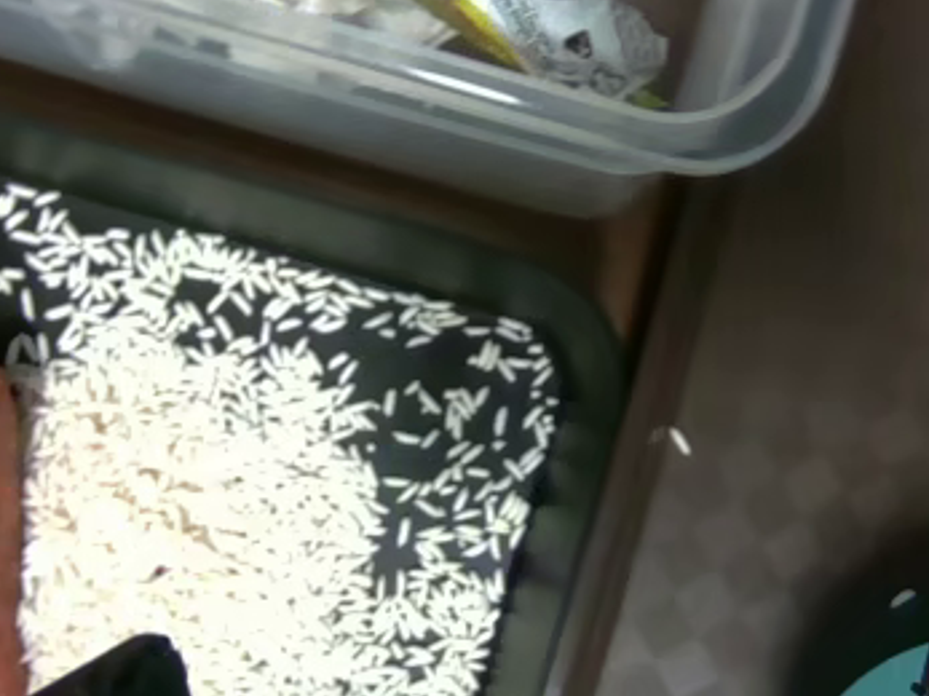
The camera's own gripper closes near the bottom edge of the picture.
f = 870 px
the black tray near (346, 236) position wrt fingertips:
Left: 4.9 cm; up: 0.9 cm; forward: 13.3 cm.
